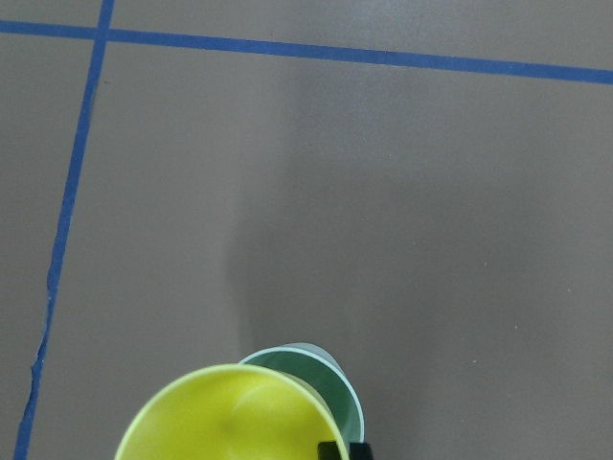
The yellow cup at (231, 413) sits twenty-one centimetres from the camera.
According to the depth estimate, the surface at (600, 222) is thirty centimetres from the camera.
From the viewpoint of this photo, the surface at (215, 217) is thirty-two centimetres away.
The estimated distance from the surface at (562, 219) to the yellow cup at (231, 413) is twenty-five centimetres.
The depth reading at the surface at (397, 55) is thirty-two centimetres.
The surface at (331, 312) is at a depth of thirty-one centimetres.
